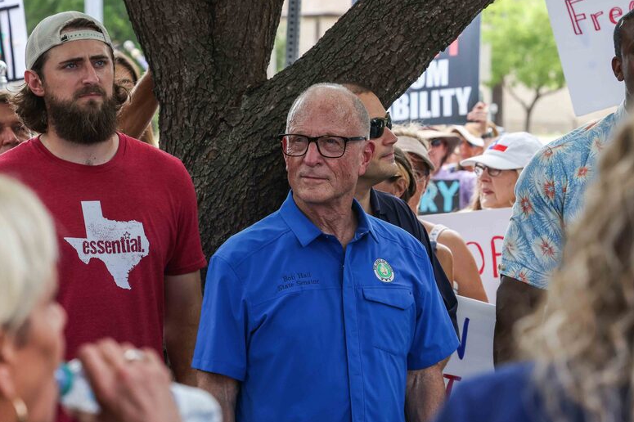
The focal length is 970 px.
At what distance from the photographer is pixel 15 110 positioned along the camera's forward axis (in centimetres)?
374

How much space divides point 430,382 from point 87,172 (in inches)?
55.1

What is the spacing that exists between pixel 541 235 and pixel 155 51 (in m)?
1.87

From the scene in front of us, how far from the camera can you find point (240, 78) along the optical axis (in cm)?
428

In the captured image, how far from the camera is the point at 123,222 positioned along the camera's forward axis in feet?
11.0

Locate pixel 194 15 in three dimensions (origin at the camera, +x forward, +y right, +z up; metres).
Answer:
(4.25, -0.54, 0.86)

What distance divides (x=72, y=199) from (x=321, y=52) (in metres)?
1.40

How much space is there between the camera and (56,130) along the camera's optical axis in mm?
3475

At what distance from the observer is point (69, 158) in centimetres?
340

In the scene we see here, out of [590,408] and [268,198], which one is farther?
[268,198]

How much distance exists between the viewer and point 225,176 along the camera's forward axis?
4.12m

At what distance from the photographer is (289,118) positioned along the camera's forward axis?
139 inches

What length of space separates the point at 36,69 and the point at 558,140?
1.98 metres

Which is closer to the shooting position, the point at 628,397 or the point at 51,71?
the point at 628,397

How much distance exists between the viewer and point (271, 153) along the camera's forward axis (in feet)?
13.5

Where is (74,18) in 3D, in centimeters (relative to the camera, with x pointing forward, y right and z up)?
(366, -92, 73)

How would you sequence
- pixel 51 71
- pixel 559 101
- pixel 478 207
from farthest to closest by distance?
pixel 559 101 → pixel 478 207 → pixel 51 71

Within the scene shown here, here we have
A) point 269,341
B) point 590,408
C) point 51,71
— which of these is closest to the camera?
point 590,408

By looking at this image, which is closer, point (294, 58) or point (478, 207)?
point (294, 58)

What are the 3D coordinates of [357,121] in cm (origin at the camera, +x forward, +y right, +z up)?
(348, 14, 32)

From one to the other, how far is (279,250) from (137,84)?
1810 mm

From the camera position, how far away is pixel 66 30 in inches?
144

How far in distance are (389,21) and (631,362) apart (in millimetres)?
3018
